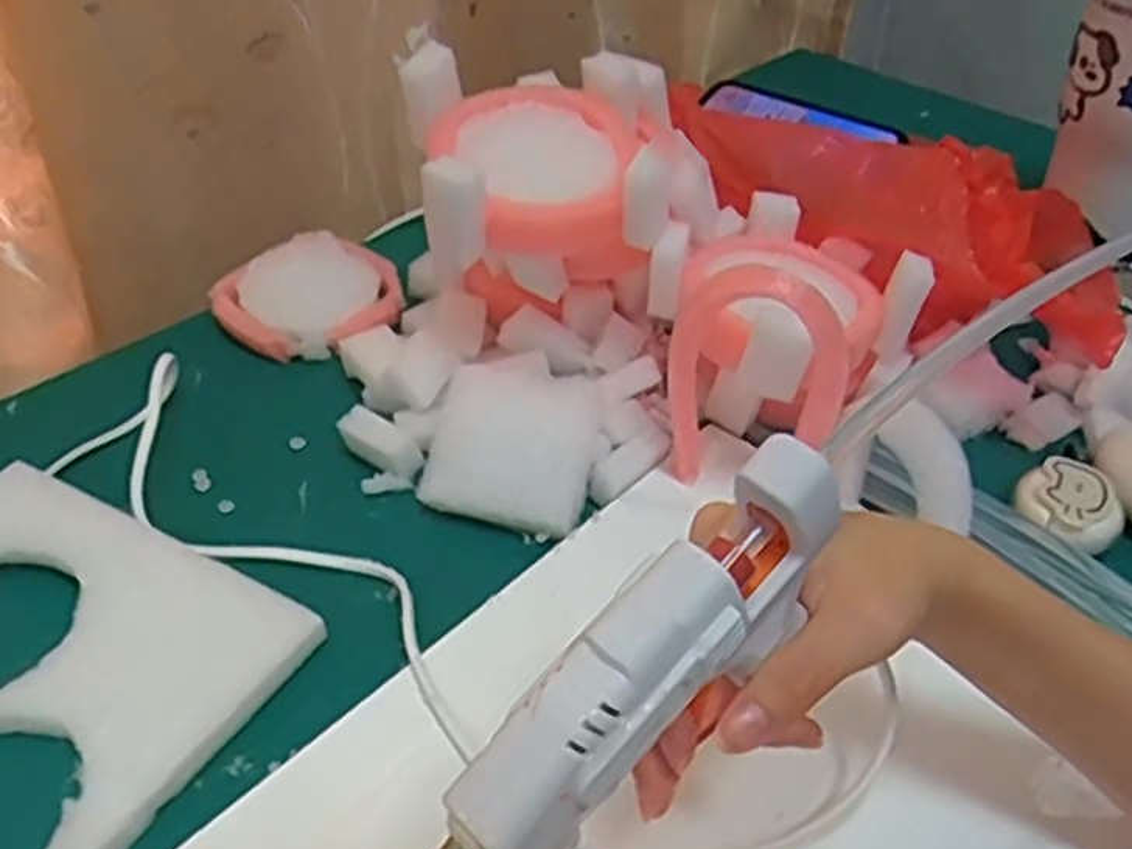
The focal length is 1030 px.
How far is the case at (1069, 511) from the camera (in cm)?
50.5
